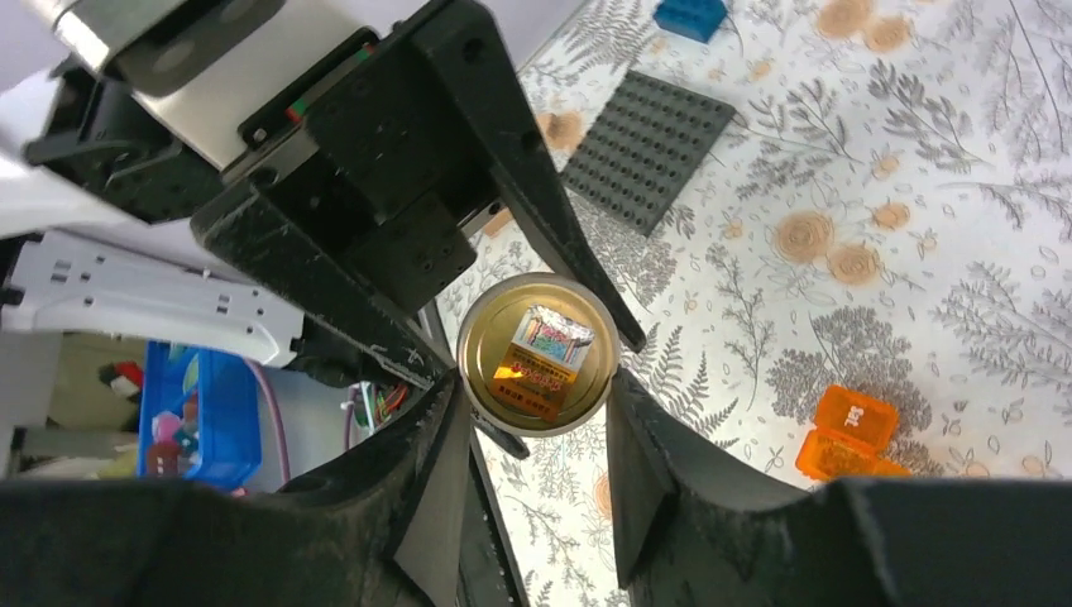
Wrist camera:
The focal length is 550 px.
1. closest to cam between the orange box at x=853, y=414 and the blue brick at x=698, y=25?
The orange box
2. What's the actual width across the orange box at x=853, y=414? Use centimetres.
2.6 centimetres
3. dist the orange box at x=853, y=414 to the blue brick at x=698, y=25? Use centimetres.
35.7 centimetres
